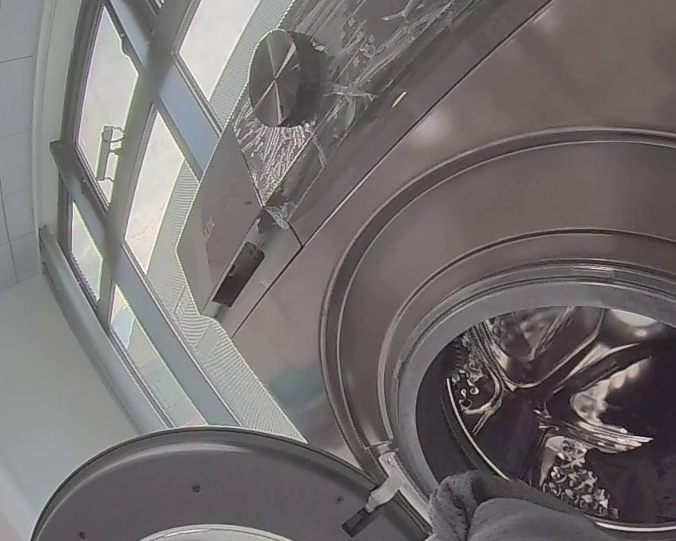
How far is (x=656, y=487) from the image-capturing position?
33.0 centimetres

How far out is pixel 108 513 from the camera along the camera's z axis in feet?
1.102

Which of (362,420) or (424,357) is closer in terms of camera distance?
(424,357)

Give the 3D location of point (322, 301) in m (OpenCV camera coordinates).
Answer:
(-0.012, 0.024, 0.329)

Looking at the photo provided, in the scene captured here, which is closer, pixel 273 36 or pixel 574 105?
pixel 574 105

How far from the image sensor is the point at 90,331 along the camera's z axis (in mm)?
3303

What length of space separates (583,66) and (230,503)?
406 millimetres

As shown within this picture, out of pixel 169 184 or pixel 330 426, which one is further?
pixel 169 184

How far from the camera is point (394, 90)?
0.698ft

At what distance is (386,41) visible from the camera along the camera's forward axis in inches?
7.90

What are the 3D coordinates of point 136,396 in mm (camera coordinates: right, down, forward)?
(-1646, 947, 3221)

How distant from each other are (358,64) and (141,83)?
1.999 meters

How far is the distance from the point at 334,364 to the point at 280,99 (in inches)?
8.53

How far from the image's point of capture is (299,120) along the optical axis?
0.260 metres

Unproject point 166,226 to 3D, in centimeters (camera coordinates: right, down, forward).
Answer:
(-91.0, -23.6, 222.7)

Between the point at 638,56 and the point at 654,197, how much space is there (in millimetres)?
63

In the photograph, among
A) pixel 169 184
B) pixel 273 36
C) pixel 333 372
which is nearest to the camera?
pixel 273 36

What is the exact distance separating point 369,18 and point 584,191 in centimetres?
14.2

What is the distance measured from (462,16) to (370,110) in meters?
0.072

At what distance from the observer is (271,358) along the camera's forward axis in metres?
0.422

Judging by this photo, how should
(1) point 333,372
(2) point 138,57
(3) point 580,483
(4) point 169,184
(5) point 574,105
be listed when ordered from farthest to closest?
(4) point 169,184, (2) point 138,57, (3) point 580,483, (1) point 333,372, (5) point 574,105

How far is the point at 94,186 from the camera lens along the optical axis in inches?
108.31

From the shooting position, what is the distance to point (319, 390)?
387 mm
